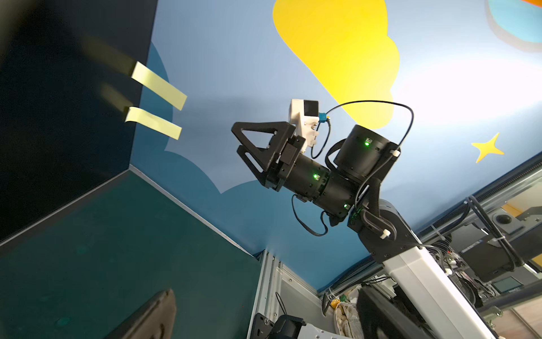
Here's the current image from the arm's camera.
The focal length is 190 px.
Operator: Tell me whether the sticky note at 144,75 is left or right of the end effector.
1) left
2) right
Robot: 1) left
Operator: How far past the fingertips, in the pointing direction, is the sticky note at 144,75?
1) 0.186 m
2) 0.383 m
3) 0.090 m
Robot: 1) 0.186 m
